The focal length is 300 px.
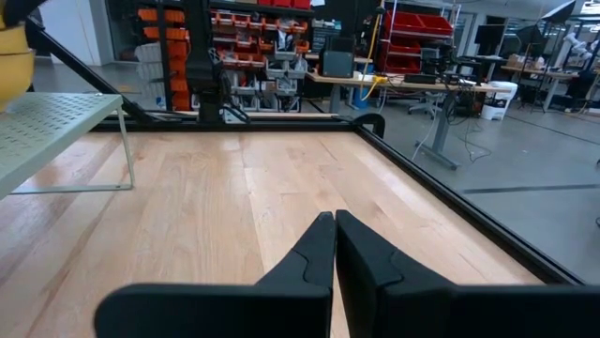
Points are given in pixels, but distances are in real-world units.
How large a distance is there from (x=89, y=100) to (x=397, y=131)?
3823 mm

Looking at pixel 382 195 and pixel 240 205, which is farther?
pixel 382 195

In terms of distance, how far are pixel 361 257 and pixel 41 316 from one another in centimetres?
31.4

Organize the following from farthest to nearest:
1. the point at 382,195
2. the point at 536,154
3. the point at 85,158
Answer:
the point at 536,154, the point at 85,158, the point at 382,195

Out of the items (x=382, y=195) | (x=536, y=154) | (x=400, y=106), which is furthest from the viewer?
(x=400, y=106)

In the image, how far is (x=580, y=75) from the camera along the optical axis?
4.495 meters

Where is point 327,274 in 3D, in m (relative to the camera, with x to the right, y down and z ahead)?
(0.005, 0.021, 0.062)

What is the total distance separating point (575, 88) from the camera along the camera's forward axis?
187.59 inches

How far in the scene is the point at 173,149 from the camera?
0.615 meters

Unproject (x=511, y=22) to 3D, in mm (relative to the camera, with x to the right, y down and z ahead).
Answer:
(2954, -2093, 4243)

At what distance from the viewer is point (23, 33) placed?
29.1 centimetres

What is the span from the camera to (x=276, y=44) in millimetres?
2415

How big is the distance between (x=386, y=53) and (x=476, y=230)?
3.543 metres

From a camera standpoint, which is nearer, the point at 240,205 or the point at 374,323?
the point at 374,323

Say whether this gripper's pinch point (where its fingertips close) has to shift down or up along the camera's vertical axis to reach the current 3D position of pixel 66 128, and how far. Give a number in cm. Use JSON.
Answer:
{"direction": "up", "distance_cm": 5.7}

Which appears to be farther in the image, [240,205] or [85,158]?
[85,158]

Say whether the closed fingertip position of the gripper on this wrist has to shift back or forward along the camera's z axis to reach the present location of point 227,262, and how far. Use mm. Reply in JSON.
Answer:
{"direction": "forward", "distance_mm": 219}

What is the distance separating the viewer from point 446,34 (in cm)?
354.3

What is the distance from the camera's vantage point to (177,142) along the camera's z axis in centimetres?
65.6

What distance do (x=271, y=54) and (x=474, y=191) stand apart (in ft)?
6.613

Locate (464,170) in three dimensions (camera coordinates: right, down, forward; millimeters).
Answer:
(1559, -1, 2901)

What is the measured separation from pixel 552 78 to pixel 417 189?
567.6 cm

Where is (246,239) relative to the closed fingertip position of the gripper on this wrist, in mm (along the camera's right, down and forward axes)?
(-78, 65, 256)

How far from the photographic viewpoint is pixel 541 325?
35 millimetres

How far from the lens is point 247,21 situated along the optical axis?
7.592ft

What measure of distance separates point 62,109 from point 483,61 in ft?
14.315

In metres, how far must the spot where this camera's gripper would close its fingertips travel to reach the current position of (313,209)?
0.330
